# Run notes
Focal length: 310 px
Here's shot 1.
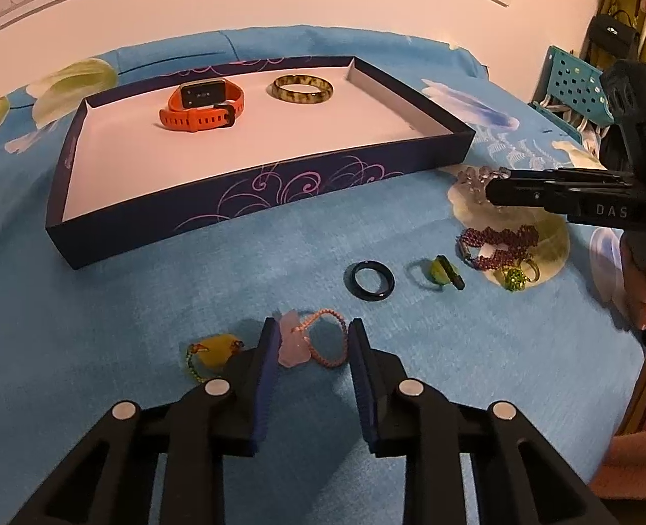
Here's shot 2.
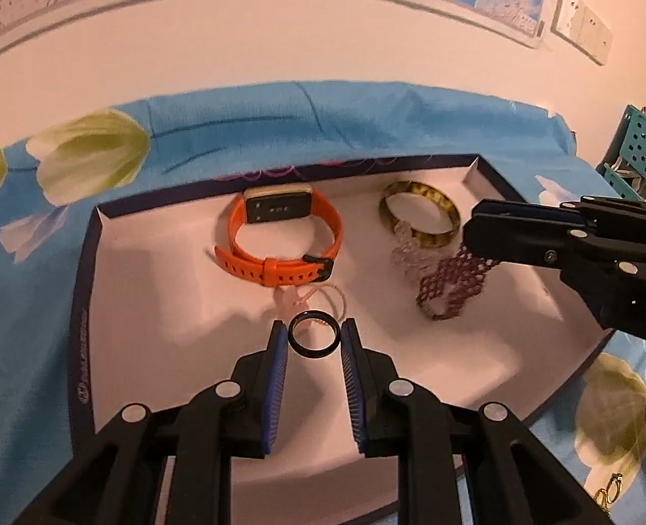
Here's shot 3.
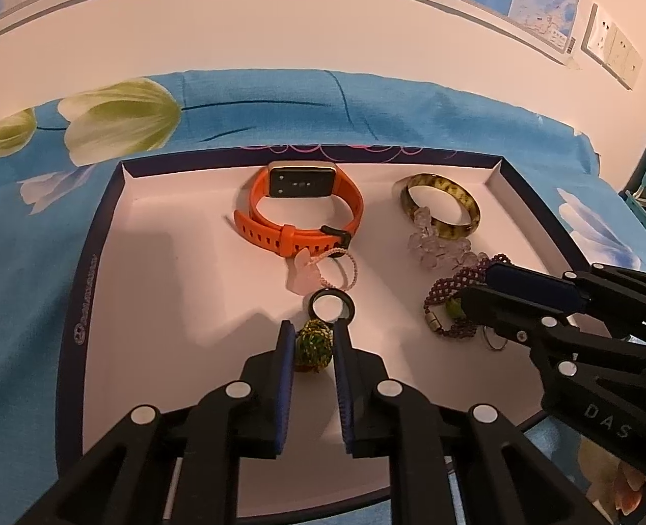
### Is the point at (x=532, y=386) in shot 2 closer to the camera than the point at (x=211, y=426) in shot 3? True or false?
false

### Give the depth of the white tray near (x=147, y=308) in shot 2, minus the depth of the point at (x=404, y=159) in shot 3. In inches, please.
-2.6 in

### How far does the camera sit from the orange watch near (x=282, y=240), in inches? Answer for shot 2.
7.3 in

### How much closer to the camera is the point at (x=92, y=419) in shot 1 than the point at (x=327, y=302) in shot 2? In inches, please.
2.9 in

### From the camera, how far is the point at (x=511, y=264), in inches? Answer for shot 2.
7.9 in

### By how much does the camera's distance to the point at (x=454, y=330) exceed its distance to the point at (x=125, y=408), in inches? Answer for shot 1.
3.1 in

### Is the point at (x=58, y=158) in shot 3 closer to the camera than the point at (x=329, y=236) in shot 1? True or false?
false

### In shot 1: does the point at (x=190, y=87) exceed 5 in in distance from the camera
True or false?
true

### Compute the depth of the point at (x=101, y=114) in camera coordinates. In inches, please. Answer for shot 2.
7.6 in

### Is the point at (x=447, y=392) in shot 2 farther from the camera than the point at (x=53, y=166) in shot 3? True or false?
false

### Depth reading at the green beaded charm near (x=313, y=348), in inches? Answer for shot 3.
4.9 in

